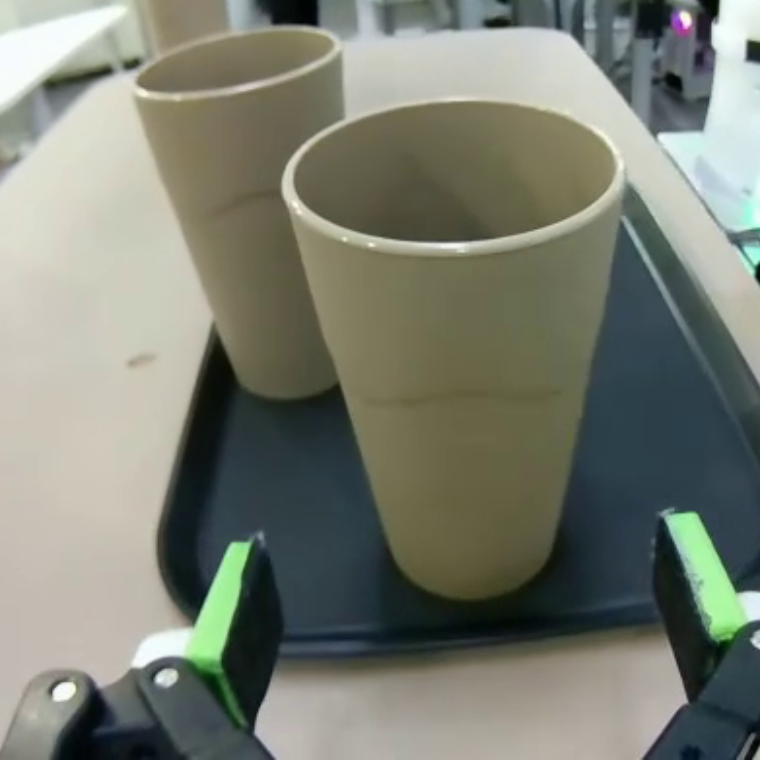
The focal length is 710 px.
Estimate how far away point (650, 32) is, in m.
1.97
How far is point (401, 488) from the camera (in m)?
0.21
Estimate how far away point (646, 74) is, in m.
2.06
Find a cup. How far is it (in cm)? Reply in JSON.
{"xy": [457, 220], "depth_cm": 22.6}
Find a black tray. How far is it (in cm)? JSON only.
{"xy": [263, 467], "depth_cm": 30.2}
